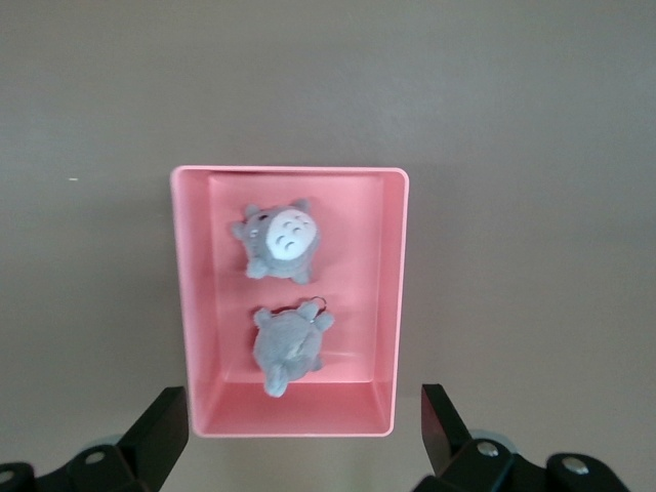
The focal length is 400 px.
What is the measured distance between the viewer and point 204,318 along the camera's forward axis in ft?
1.63

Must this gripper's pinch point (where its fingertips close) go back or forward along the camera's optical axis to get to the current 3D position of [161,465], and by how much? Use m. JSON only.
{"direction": "back", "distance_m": 0.037}

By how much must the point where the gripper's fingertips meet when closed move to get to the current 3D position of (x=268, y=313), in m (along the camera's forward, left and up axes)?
(0.346, 0.069, -0.024)

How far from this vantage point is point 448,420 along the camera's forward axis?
120 mm

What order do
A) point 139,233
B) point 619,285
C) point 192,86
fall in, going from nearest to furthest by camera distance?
point 192,86 → point 139,233 → point 619,285

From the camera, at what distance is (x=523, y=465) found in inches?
4.07

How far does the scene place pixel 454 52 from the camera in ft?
1.54

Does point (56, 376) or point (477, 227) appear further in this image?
point (56, 376)

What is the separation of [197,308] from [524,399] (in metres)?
0.49

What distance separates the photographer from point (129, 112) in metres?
0.48

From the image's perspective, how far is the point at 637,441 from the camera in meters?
0.61

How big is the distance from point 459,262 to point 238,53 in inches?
15.02

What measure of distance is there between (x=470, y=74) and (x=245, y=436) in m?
0.51

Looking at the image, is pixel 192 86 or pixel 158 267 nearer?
pixel 192 86

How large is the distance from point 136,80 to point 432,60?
352 millimetres

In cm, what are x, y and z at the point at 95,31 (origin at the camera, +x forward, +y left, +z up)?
(45.4, 27.1, 25.0)

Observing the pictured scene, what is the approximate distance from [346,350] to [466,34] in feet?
1.41

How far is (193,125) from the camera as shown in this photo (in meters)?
0.48

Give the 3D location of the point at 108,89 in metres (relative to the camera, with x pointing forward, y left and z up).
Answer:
(0.469, 0.265, 0.189)

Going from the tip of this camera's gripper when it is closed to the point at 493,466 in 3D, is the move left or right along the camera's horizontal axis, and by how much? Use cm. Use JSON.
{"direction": "right", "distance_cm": 5.1}

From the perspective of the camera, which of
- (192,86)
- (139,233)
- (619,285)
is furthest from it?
(619,285)

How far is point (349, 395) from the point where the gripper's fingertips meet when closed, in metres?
0.41

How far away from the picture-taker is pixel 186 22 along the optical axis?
0.45 meters

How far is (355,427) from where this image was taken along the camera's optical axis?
48.8 centimetres

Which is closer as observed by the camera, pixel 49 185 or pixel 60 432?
pixel 49 185

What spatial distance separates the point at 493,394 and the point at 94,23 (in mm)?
710

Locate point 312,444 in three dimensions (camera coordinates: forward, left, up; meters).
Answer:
(0.595, 0.027, -0.297)
